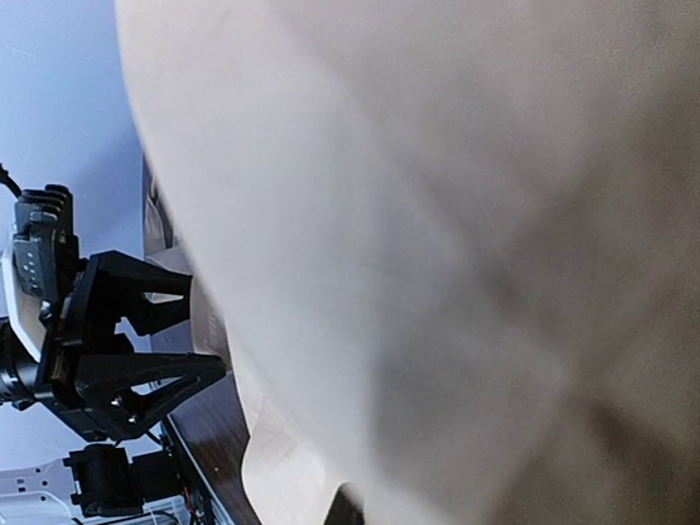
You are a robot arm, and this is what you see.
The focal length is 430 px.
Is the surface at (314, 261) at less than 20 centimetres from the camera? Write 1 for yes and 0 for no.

1

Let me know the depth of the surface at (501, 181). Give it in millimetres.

Approximately 97 millimetres.

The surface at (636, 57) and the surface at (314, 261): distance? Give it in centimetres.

Around 11.5 centimetres.

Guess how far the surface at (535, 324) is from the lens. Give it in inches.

Roughly 3.6 inches.

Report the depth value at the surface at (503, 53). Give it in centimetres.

I'd say 9.1 centimetres.

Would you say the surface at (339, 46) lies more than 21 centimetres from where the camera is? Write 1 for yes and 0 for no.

0

